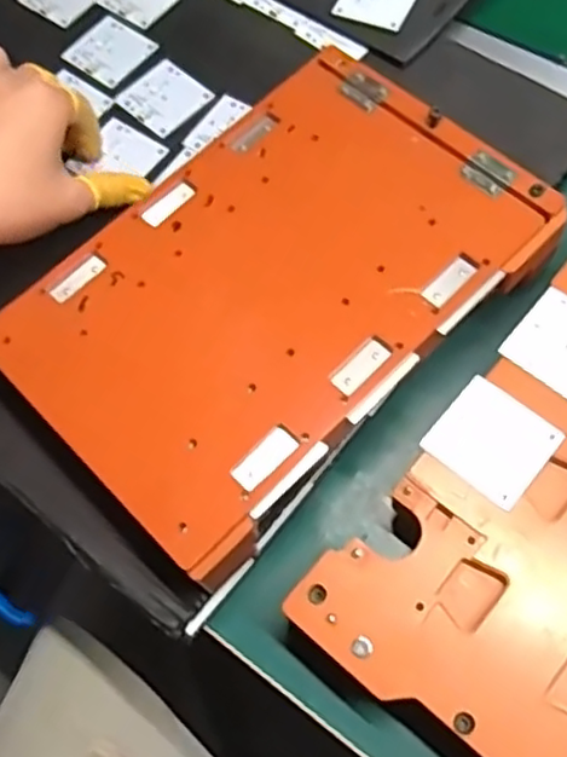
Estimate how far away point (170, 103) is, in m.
0.475
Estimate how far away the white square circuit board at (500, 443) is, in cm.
34.5
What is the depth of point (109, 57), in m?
0.496
